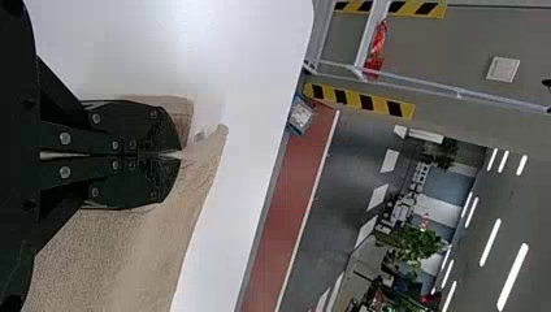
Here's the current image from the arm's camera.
1. How long would a straight line from the spot at pixel 456,56 to the spot at pixel 250,76 be? (Unit: metres) Just the number.
1.75
2. Is the spot at pixel 456,56 at less than 0.8 m from the camera? True or false?
False
3. What's the distance from my viewpoint to the spot at pixel 359,194? (Unit: metres) Just the number.
5.15
